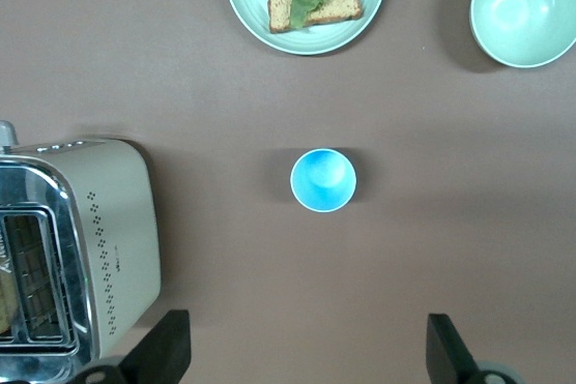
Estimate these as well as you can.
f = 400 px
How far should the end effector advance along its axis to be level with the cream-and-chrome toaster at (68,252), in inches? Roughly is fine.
9

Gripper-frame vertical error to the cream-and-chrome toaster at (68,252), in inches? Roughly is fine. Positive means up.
-1

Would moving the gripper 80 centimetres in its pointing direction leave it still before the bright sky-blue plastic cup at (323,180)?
No.

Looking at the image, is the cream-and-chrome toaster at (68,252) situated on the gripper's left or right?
left

